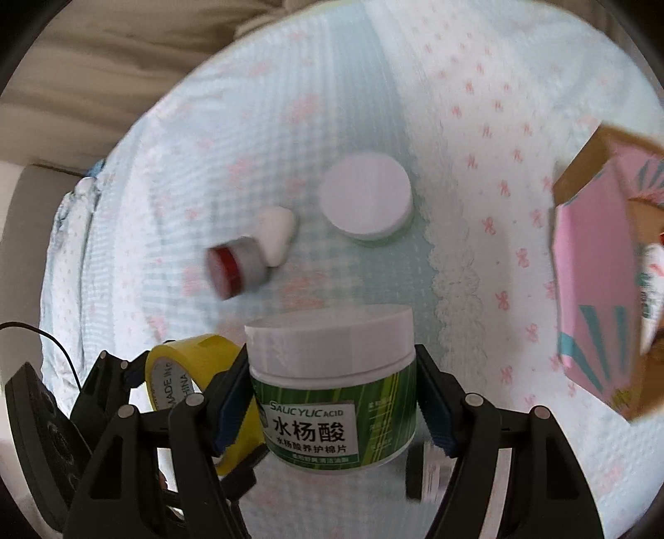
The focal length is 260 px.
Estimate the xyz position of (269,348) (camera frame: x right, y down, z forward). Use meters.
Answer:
(-0.020, 0.021, 0.077)

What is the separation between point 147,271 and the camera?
0.337m

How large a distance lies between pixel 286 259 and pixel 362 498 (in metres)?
0.258

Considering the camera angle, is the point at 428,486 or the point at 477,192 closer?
the point at 428,486

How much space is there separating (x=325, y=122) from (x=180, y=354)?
255 millimetres

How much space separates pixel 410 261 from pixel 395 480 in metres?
0.203

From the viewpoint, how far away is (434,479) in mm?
131

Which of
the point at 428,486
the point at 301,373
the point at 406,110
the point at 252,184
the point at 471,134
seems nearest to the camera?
the point at 301,373

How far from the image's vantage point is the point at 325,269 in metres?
0.226

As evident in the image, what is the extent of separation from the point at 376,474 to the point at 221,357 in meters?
0.183

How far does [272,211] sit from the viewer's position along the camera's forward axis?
240 mm

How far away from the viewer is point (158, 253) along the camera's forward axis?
0.326 metres

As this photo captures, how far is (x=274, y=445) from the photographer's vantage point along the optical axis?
0.268 ft

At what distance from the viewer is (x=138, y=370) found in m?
0.137

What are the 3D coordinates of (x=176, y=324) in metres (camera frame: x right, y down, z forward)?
(-0.211, 0.056, 0.296)

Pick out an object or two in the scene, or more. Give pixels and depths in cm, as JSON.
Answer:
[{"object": "white lid", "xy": [365, 203], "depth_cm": 17.8}, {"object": "white case", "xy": [276, 236], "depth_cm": 23.5}, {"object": "red-capped silver container", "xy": [237, 272], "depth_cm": 21.7}]

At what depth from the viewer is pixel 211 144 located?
0.304 metres

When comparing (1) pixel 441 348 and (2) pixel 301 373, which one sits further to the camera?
(1) pixel 441 348
